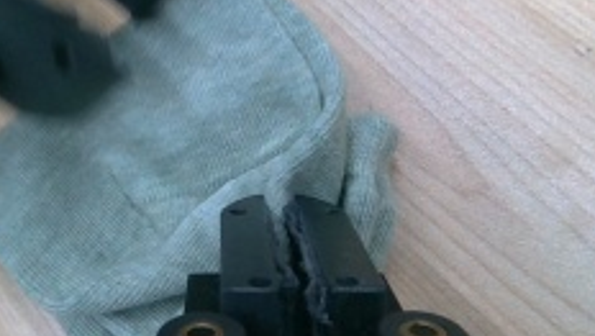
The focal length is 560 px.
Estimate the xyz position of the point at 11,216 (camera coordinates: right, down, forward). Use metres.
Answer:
(-0.058, 0.010, 0.107)

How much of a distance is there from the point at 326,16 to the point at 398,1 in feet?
0.06

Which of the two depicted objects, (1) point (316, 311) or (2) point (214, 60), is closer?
(1) point (316, 311)

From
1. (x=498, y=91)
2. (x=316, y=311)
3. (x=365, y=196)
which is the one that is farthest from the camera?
(x=498, y=91)

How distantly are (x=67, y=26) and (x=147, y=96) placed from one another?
0.03 meters

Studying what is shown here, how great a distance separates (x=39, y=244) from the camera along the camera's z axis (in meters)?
0.10

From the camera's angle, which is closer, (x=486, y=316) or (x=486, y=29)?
(x=486, y=316)

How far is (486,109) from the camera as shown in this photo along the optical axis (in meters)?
0.13

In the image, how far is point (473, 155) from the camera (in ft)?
0.41

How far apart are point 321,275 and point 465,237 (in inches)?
2.31

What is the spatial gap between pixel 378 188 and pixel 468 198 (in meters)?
0.02

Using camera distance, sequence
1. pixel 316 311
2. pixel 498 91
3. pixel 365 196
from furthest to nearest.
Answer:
pixel 498 91
pixel 365 196
pixel 316 311

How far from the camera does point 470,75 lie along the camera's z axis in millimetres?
131

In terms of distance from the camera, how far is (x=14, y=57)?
0.270 ft

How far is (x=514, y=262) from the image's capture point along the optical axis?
115mm

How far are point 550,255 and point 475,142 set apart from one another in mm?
28

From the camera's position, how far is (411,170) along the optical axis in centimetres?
12.5

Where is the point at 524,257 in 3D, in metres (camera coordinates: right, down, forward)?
(0.044, 0.018, 0.115)

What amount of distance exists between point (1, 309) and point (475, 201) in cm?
11.3

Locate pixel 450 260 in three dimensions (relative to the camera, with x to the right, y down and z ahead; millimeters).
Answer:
(31, 19, 117)

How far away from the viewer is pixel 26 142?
0.11m

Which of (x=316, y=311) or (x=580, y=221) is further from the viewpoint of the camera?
(x=580, y=221)

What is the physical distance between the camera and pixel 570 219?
0.12 metres
